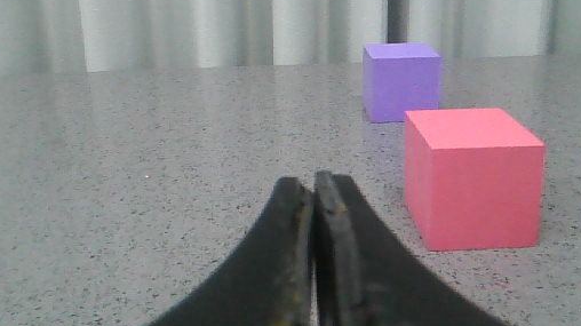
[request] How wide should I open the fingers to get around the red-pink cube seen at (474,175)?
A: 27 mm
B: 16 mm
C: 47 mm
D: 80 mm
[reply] D
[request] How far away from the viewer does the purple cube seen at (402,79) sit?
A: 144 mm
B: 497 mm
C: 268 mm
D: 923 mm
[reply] B
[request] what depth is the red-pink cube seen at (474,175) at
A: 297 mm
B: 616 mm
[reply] A
